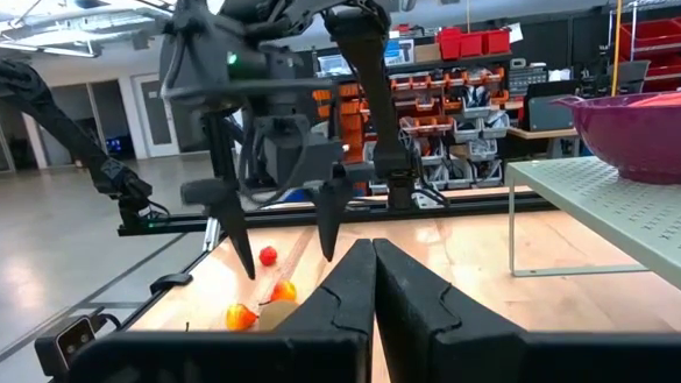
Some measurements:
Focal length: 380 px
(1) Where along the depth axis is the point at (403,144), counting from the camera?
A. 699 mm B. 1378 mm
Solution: A
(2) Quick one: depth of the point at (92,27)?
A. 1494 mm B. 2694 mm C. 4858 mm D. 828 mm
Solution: C
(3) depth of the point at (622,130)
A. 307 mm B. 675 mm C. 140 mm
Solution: A
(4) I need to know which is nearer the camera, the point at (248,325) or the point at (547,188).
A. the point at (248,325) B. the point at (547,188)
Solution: B
